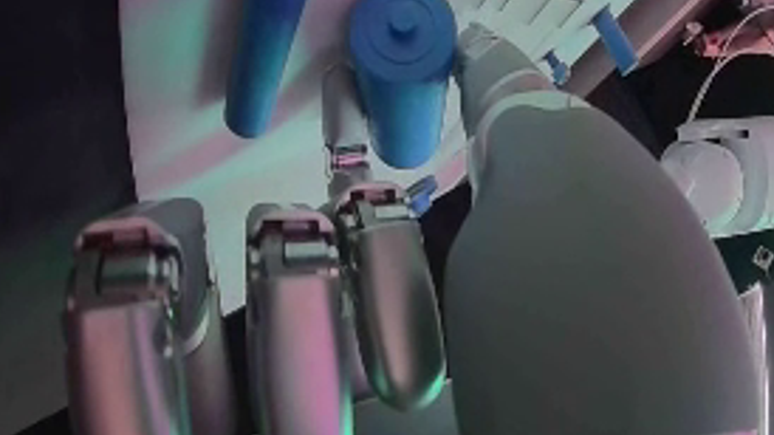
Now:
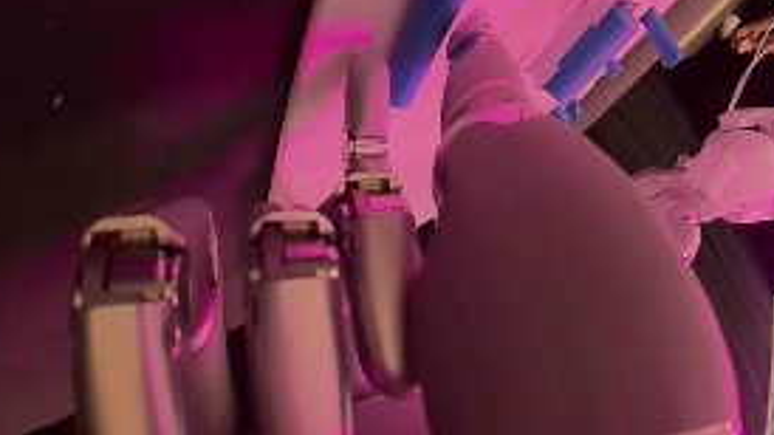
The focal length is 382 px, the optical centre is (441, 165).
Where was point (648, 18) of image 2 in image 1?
[600, 20]
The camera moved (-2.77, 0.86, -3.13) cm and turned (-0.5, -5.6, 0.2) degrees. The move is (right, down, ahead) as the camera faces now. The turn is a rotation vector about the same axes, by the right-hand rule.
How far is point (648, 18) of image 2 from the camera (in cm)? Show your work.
Match in image 1: (600, 20)
Lens distortion: too large to triangulate
Depth ~ 26.7 cm
